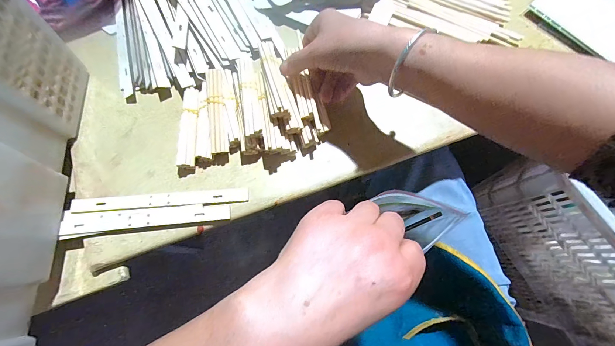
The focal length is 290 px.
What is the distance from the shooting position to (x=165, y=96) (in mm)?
379

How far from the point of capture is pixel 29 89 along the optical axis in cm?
29.1

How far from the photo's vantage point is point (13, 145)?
0.269 m

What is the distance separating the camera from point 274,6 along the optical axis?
0.399 meters

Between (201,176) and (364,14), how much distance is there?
311 millimetres

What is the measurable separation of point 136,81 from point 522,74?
414mm

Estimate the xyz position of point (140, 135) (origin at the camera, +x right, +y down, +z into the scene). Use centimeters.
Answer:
(-21.1, -4.8, 36.4)

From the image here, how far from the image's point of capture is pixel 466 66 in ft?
0.726

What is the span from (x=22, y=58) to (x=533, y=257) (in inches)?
35.64

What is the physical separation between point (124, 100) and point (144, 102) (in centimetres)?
2.6

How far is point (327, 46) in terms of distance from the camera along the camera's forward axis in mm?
287

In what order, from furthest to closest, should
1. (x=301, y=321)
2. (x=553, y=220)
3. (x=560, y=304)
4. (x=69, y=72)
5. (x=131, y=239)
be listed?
(x=560, y=304)
(x=553, y=220)
(x=69, y=72)
(x=131, y=239)
(x=301, y=321)

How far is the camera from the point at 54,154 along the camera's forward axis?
12.57 inches

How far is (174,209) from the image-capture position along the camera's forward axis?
12.83 inches

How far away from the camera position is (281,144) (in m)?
0.337

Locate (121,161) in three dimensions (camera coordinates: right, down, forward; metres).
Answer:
(-0.228, -0.014, 0.352)

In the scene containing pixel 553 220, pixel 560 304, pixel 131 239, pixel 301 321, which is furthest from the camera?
pixel 560 304

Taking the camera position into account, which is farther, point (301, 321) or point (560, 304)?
point (560, 304)

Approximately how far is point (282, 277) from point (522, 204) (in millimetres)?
617

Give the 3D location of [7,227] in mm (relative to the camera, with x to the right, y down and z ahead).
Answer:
(-270, 49, 259)

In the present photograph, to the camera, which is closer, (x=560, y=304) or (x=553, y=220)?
(x=553, y=220)

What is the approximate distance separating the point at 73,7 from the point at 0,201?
0.265 meters

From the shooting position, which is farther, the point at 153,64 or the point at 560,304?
the point at 560,304
